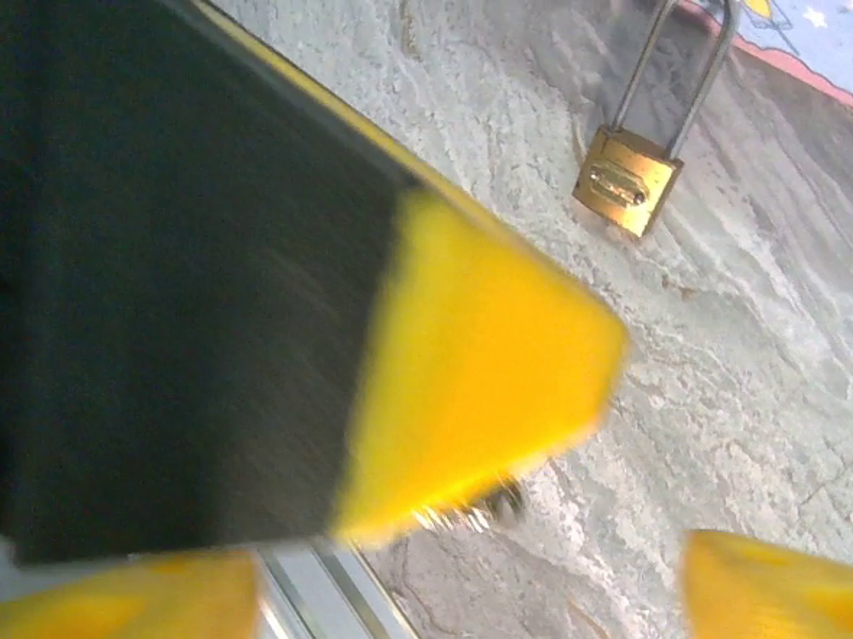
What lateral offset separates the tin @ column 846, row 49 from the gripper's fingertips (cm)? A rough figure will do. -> 10 centimetres to the right.
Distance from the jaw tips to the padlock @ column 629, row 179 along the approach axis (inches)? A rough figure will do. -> 5 inches.
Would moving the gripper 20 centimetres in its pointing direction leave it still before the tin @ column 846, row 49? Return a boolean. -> False
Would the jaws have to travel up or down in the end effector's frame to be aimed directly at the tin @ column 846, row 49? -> Up.
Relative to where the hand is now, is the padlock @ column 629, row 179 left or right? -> Right.
